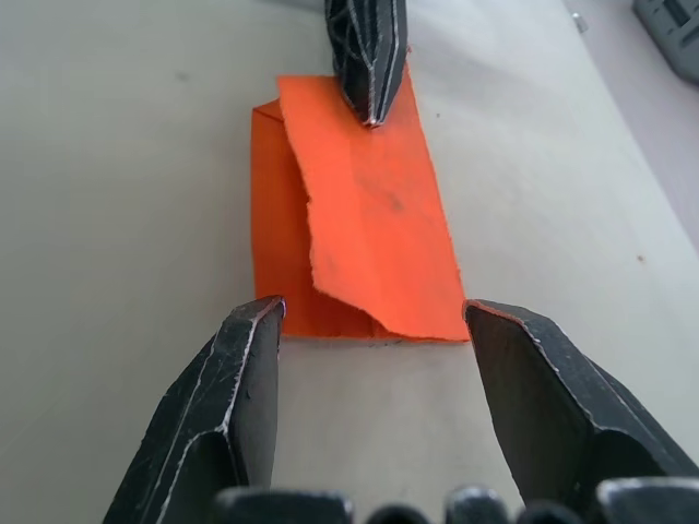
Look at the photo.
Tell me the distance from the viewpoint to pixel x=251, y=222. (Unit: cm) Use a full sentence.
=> Along the camera's viewing axis, pixel x=251, y=222 is 12.8 centimeters out.
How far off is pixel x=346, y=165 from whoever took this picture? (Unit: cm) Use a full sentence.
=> The distance between the lens and pixel x=346, y=165 is 13.8 centimeters.
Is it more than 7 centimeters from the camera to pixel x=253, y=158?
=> yep
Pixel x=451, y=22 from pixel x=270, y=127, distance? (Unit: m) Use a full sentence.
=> Measured in 3D, the distance from pixel x=451, y=22 to pixel x=270, y=127 is 0.163 meters.
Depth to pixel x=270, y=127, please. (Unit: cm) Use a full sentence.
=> The camera is separated from pixel x=270, y=127 by 14.8 centimeters.
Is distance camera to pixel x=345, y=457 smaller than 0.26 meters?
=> yep
